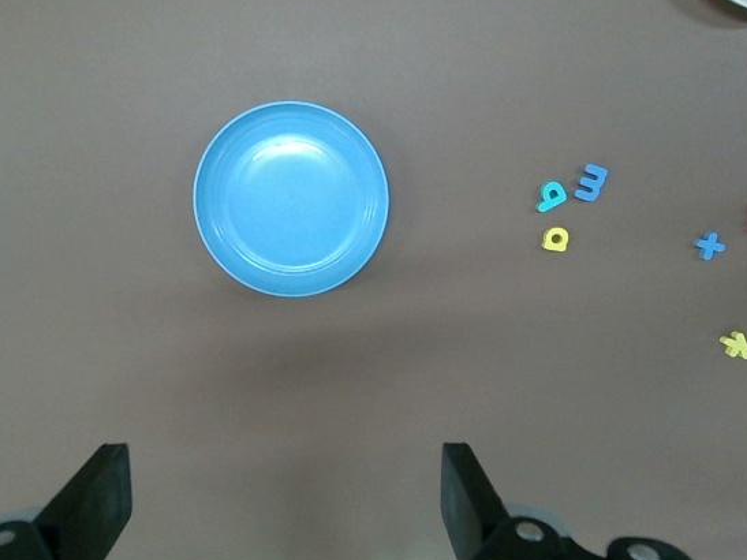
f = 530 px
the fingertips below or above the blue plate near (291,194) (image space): below
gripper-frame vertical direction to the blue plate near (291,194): up
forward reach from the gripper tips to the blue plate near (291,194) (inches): 15.4
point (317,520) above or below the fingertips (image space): below
